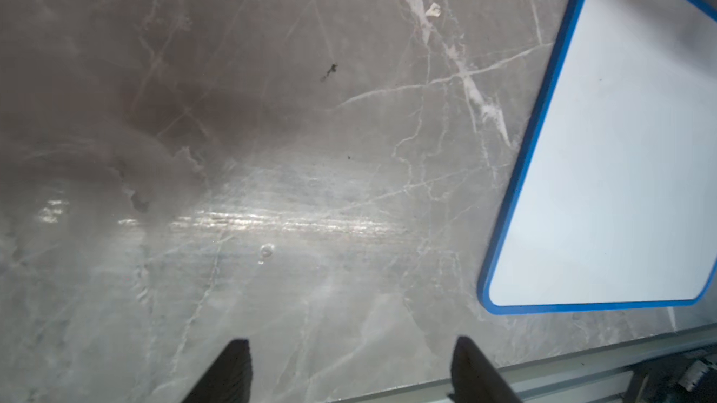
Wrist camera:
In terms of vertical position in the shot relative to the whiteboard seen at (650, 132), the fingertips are further down.
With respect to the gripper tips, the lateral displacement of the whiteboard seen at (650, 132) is 20.7 cm to the right.
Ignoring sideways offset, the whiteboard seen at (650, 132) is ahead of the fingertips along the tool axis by 16.8 cm.
